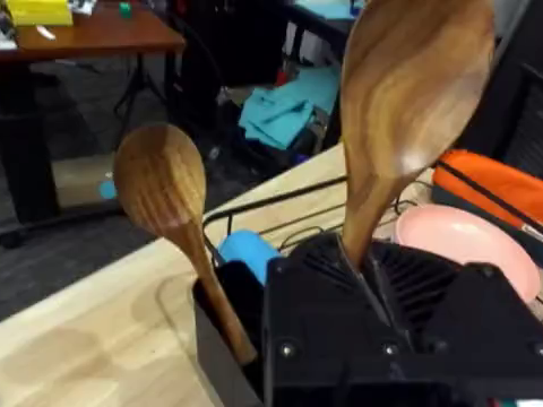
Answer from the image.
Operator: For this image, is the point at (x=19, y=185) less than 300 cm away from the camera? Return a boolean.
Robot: true
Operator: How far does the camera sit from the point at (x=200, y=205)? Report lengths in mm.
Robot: It's about 311 mm away.
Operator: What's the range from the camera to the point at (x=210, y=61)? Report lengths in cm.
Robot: Looks like 228.6 cm.
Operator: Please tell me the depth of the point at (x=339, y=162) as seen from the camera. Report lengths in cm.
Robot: Close to 76.0 cm.
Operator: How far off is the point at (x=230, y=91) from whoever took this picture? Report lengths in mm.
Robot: 2343 mm or so.
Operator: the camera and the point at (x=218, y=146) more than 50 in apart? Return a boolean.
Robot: true
